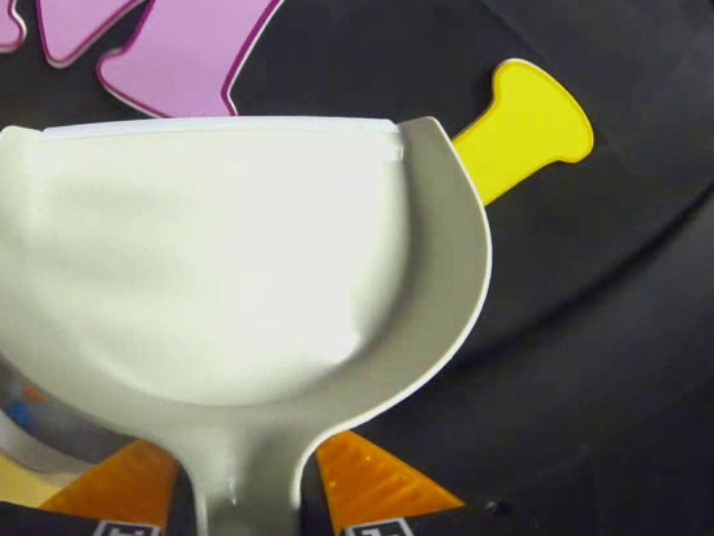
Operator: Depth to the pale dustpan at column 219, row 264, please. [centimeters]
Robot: roughly 15.5 cm
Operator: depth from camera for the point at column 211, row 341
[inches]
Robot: roughly 5.8 in
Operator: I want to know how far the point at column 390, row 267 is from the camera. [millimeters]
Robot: roughly 173 mm
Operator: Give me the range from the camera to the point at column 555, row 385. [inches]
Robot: roughly 20.8 in
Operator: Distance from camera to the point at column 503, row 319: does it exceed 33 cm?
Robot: yep
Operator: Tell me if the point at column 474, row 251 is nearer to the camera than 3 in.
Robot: nope
